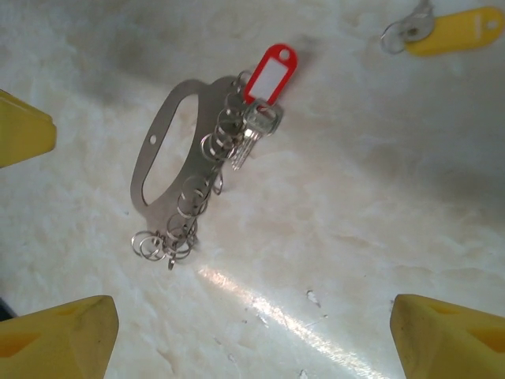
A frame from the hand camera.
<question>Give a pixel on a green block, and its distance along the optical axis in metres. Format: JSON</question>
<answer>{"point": null, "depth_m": null}</answer>
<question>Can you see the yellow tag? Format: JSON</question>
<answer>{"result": true}</answer>
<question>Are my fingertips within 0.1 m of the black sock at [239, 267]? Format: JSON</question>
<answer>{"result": null}</answer>
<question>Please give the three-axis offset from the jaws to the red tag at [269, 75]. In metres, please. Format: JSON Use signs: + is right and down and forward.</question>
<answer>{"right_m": 0.011, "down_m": -0.053, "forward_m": 0.150}</answer>
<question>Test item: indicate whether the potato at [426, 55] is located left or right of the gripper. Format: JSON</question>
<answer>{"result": null}</answer>
